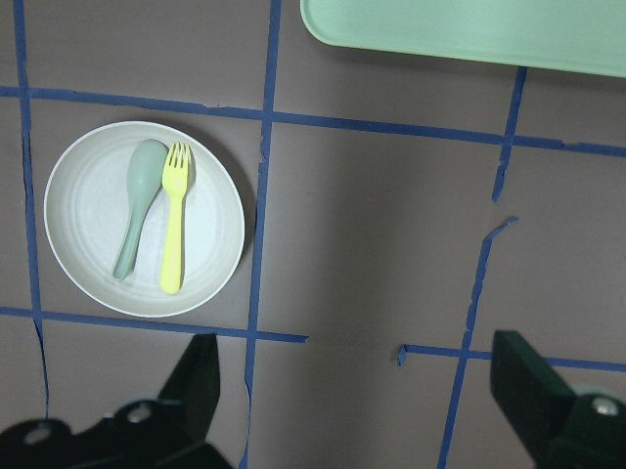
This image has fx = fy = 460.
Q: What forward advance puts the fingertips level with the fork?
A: About 300 millimetres
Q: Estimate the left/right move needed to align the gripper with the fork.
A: 166 millimetres left
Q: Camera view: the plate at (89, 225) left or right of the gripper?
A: Left
